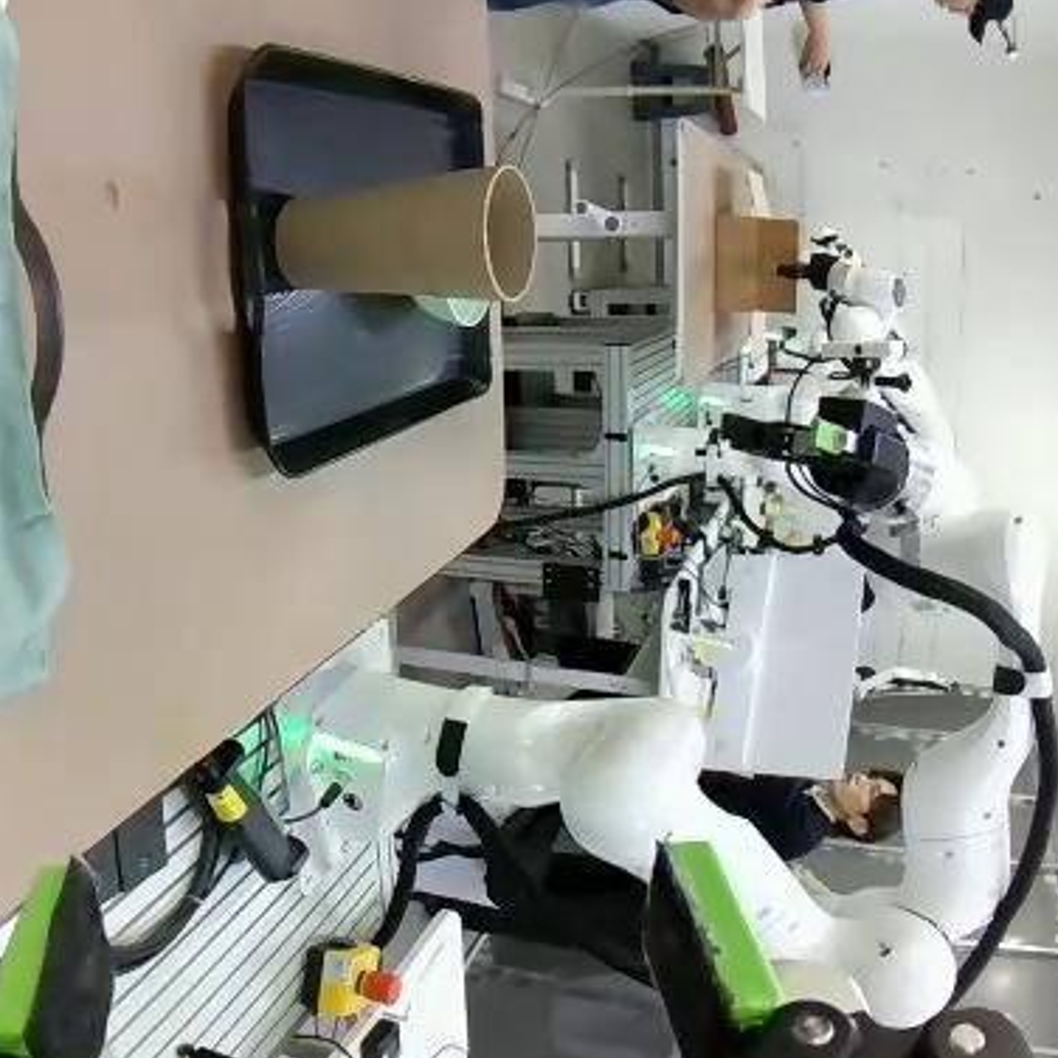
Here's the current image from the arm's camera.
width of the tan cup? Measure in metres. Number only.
0.072

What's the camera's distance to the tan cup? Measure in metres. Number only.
0.586

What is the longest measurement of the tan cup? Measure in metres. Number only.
0.171

